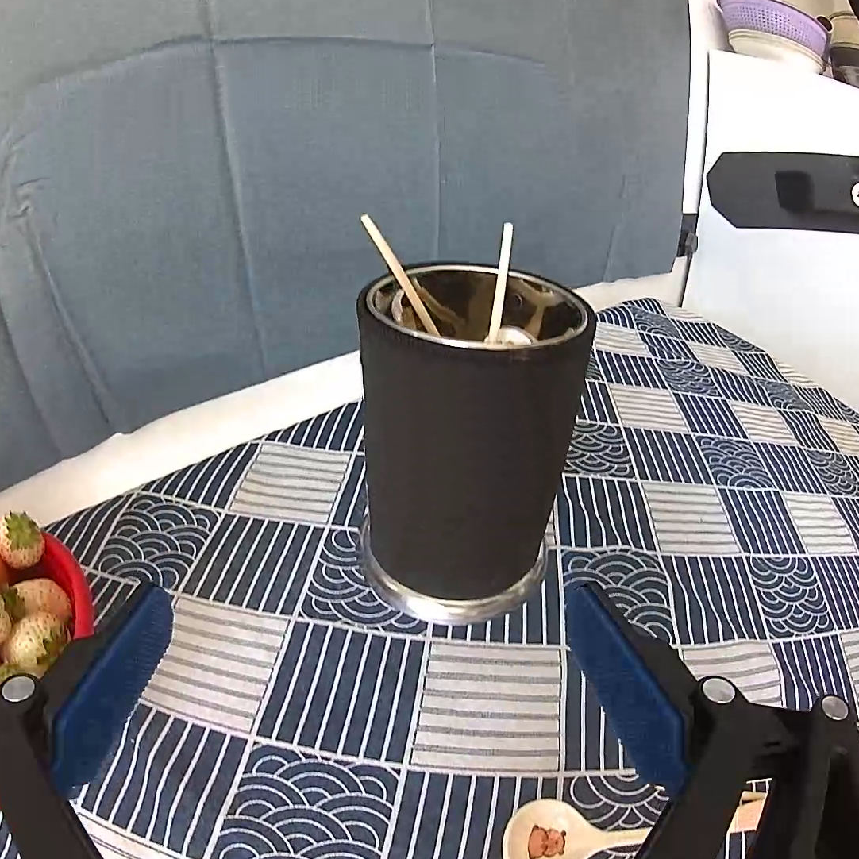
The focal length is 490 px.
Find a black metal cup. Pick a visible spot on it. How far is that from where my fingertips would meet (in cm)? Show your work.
Where the fingertips would meet: at (365, 576), depth ≈ 13.1 cm
Black metal cup: at (467, 425), depth ≈ 18.6 cm
Forward = object depth − fingertip depth = 18.6 − 13.1 = 5.5 cm
Right of the fingertips ≈ 3.9 cm
Down from the fingertips ≈ -4.4 cm
Straight-line distance = √(forward² + right² + down²) = √(5.5² + 3.9² + (-4.4)²) = 8.1 cm
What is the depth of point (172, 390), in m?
0.408
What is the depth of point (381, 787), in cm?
18.6
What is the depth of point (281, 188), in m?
0.356
